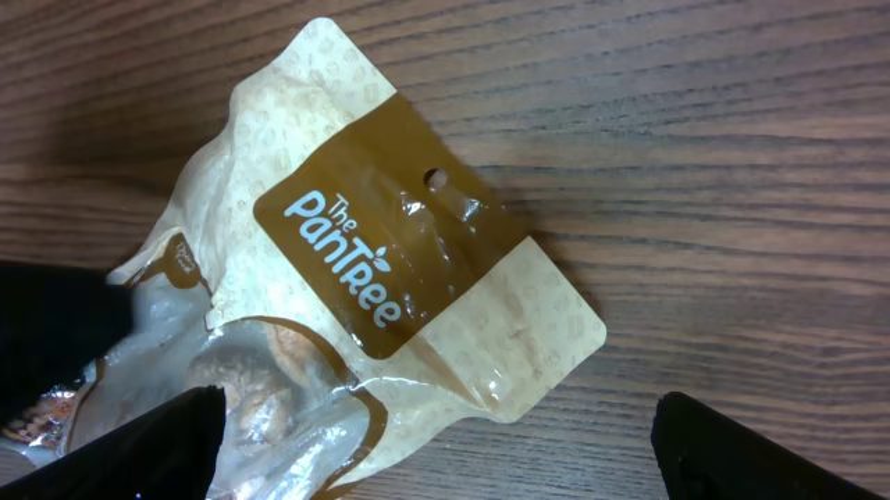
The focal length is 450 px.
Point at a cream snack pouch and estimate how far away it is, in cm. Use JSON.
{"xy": [353, 296], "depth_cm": 14.6}
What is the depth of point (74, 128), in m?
0.19
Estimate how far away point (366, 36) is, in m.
0.16
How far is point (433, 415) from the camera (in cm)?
15.8
